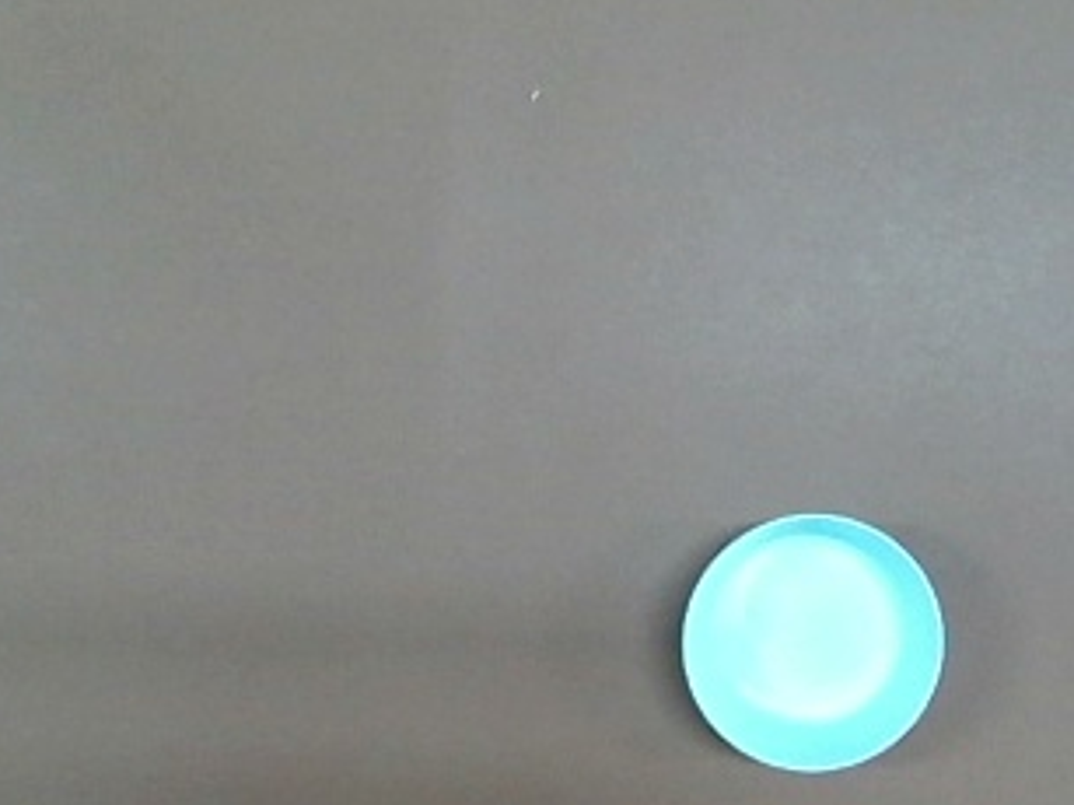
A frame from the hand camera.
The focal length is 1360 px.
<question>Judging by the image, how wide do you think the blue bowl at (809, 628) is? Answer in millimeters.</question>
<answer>121 millimeters.</answer>
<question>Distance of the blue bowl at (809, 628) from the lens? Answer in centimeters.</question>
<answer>64.9 centimeters.</answer>
